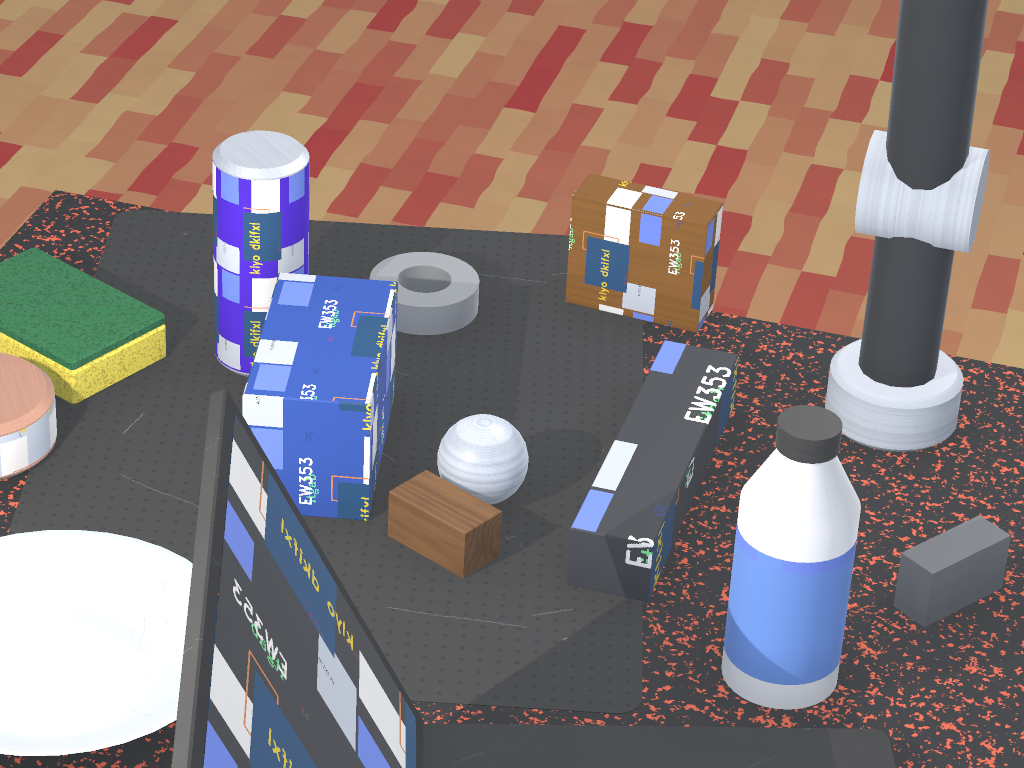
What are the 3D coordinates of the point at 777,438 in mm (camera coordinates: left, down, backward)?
(-123, 25, -1280)

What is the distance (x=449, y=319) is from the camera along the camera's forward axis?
1609mm

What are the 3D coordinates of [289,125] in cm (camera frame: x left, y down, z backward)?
(28.3, -32.9, -350.7)

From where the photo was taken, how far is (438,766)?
1.268 meters

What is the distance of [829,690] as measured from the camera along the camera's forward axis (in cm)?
134.2

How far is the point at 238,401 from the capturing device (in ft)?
5.055

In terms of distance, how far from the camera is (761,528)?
4.219 feet

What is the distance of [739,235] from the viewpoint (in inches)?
130.63

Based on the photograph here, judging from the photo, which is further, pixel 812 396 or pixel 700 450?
pixel 812 396

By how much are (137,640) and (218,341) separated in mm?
260

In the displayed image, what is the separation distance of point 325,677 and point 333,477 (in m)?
0.274

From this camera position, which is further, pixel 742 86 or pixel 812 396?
pixel 742 86

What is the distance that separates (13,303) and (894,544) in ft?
1.683

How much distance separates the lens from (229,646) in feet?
3.506

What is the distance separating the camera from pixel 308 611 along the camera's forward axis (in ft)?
3.885

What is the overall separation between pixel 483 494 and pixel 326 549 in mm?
87

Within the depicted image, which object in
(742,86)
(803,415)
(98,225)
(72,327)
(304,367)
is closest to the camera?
(803,415)
